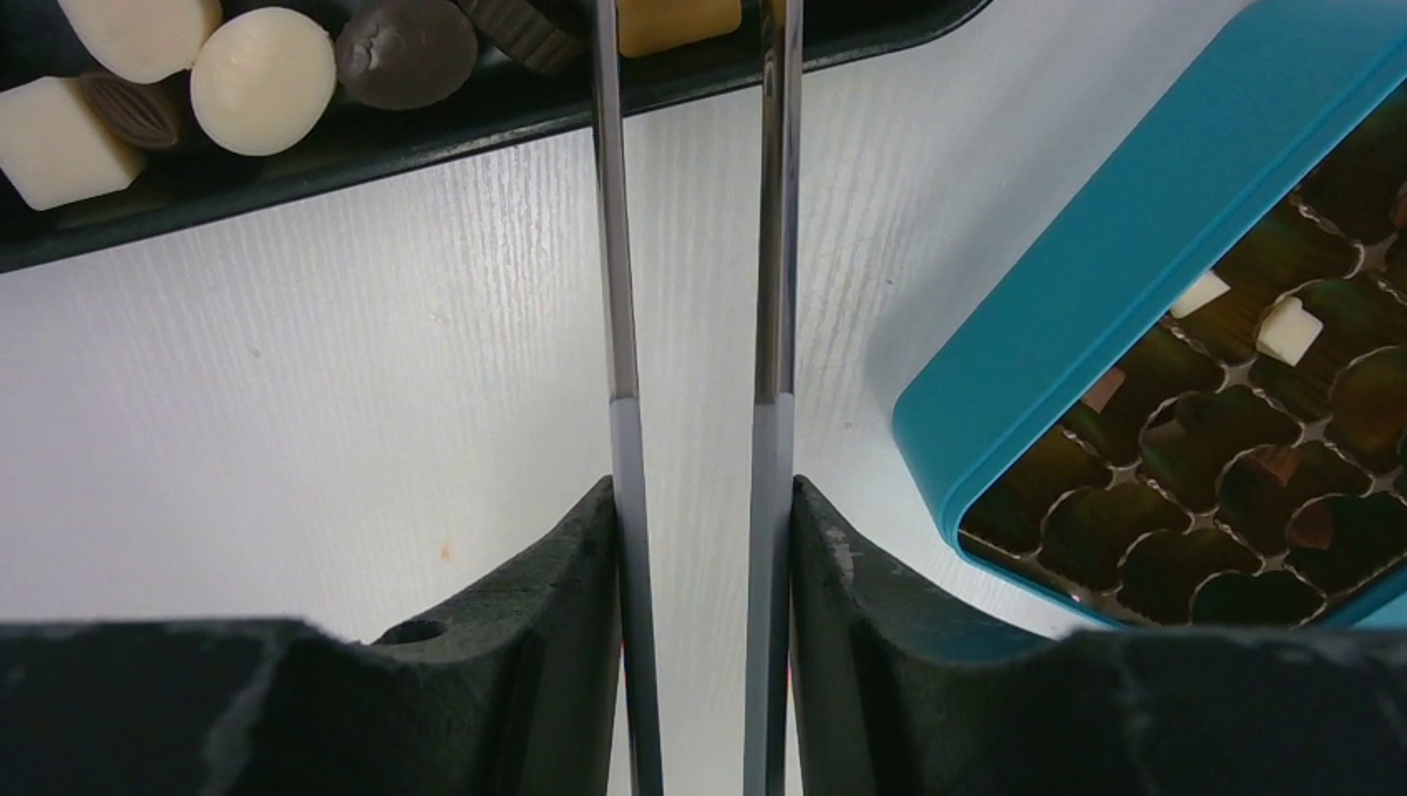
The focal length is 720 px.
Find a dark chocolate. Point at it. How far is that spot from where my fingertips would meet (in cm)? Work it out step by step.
Where the fingertips would meet: pixel (705, 490), depth ≈ 14.9 cm
Dark chocolate: pixel (143, 115), depth ≈ 17.7 cm
Ahead = object depth - fingertip depth = 17.7 - 14.9 = 2.8 cm
Right of the fingertips ≈ -14.0 cm
Down from the fingertips ≈ -9.0 cm
Straight-line distance = sqrt(ahead^2 + right^2 + down^2) = sqrt(2.8^2 + (-14.0)^2 + (-9.0)^2) = 16.9 cm
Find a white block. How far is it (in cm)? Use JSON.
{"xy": [65, 161], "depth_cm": 17.9}
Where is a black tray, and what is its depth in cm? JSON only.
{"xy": [510, 108], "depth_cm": 17.9}
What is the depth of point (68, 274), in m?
0.213
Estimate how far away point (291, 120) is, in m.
0.178
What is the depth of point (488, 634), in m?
0.072
